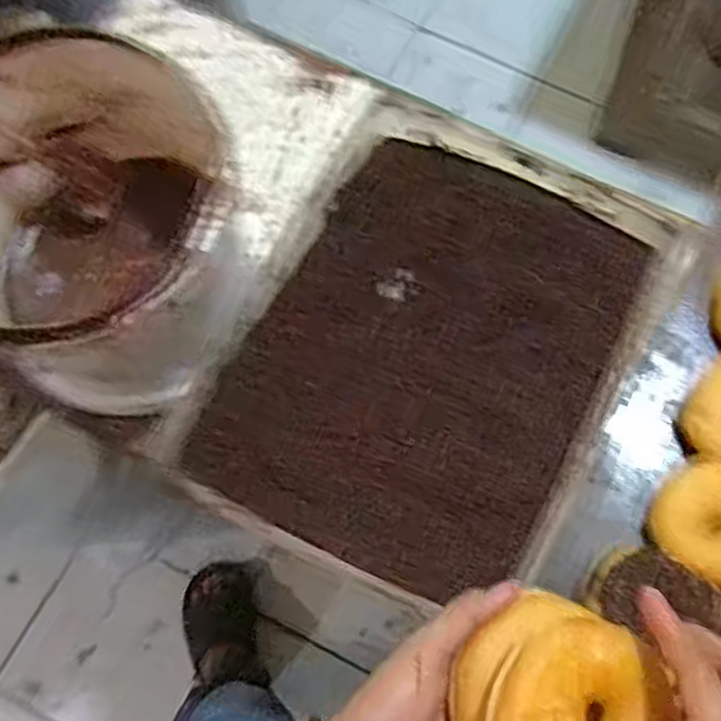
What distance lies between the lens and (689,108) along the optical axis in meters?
1.511

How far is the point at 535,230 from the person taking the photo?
66.3 cm

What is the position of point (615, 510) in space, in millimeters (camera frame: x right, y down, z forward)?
(195, 115, 575)

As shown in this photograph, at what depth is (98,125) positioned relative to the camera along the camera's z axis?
65.5 cm

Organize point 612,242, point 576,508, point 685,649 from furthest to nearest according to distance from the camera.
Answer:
1. point 612,242
2. point 576,508
3. point 685,649

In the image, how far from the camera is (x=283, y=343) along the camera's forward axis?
2.136 feet

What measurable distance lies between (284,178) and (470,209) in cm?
17.4

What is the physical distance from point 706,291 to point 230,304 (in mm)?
391

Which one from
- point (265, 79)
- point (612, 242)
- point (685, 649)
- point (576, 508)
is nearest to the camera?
point (685, 649)

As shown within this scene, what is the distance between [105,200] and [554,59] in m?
1.459

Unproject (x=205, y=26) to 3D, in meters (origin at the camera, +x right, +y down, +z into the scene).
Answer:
(-0.140, -0.314, 0.800)

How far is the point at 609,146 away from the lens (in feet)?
5.406

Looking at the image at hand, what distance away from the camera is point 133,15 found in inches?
31.66

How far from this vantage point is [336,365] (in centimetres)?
65.0

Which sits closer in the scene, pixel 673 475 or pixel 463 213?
pixel 673 475

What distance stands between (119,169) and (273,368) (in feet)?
0.682

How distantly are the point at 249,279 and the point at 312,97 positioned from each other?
9.30 inches

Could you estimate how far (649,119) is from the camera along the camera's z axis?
1.555 m

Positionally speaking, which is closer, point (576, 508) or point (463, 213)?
point (576, 508)

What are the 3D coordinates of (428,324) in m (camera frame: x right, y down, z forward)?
(0.060, -0.028, 0.660)

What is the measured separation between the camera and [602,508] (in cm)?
57.5

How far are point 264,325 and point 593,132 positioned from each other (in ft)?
4.099

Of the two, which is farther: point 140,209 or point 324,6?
point 324,6
